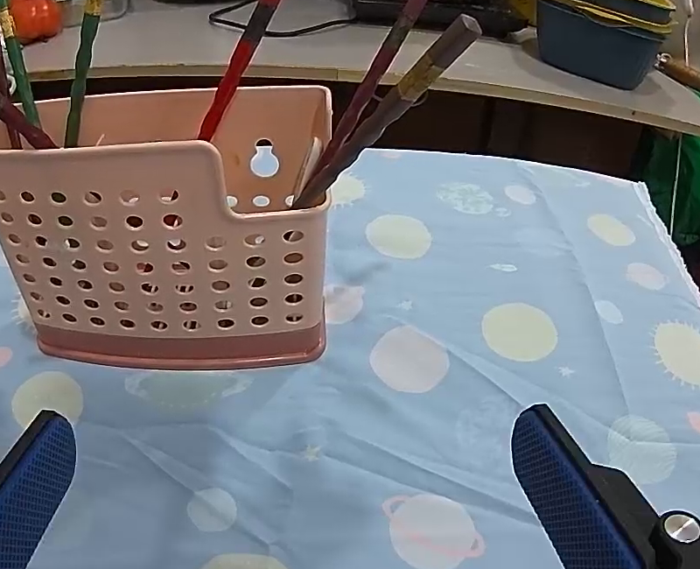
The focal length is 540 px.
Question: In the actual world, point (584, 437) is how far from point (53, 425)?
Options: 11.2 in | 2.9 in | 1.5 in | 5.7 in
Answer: 11.2 in

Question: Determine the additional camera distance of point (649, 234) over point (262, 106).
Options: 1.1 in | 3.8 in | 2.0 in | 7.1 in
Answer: 7.1 in

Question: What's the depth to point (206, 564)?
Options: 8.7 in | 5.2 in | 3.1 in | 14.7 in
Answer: 8.7 in

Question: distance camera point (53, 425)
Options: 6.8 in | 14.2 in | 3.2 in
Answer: 3.2 in

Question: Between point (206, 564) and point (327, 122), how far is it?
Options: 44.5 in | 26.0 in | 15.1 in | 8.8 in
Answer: 8.8 in

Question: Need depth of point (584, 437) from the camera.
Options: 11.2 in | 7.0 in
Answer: 11.2 in

